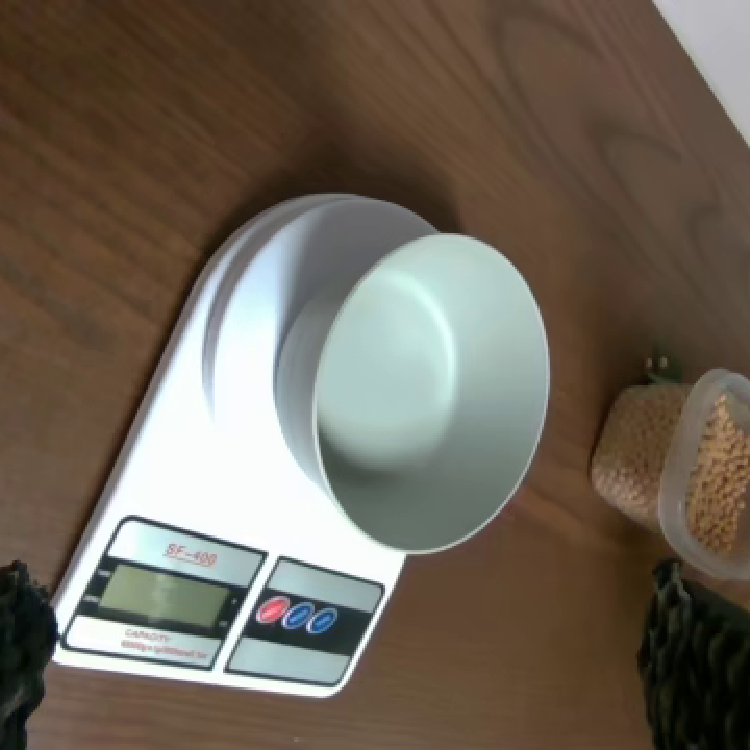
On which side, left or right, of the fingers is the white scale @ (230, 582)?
left
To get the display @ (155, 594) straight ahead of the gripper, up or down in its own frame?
down
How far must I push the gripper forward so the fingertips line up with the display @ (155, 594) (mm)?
128
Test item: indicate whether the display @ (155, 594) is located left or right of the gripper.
left
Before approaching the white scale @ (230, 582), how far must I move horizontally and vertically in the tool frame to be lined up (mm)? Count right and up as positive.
-51, -129
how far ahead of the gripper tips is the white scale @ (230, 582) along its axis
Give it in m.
0.14
